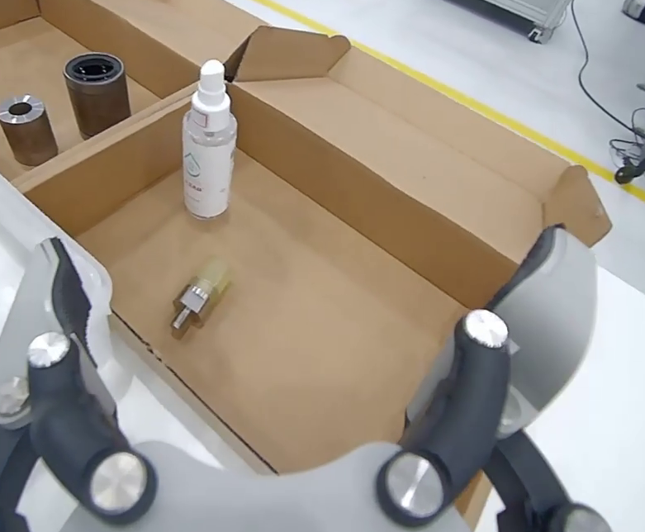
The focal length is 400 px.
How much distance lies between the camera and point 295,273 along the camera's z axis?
33.7 centimetres

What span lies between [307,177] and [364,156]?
2.38 inches

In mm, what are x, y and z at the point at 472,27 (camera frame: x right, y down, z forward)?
(971, -1530, 2417)

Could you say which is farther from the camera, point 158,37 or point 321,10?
point 321,10

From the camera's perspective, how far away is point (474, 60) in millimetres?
2117

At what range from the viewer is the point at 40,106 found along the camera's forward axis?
0.982 ft

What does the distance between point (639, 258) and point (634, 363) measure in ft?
4.673

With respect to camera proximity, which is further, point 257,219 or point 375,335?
point 257,219

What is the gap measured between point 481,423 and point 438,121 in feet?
1.589

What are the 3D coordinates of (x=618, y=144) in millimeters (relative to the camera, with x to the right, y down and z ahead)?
(1458, -591, 1949)

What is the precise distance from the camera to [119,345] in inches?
10.67

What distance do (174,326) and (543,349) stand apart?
0.241 meters

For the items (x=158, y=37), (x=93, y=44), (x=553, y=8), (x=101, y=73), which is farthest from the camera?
(x=553, y=8)

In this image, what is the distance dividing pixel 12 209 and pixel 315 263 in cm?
22.3

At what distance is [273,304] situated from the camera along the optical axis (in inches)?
12.52

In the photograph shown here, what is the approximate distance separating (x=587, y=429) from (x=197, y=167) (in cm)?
36.7

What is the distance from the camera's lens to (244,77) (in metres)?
0.356

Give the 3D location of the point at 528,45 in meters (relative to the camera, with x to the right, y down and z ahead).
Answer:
(1.338, -1.415, 2.453)

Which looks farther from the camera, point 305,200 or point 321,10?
point 321,10

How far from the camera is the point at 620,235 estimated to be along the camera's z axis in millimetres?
1543

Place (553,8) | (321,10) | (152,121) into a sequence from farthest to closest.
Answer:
1. (553,8)
2. (321,10)
3. (152,121)

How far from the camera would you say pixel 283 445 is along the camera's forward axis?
268 millimetres

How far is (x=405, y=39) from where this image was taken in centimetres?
208.1
